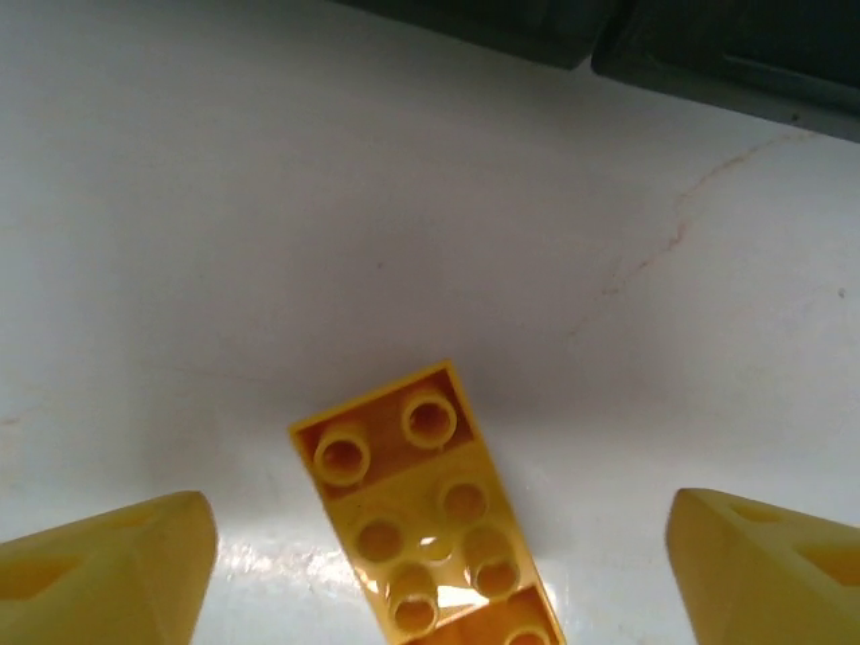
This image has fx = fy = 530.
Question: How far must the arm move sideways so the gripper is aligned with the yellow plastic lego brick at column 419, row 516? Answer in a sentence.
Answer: For the fingers to line up with the yellow plastic lego brick at column 419, row 516, the hand should shift 4mm to the left.

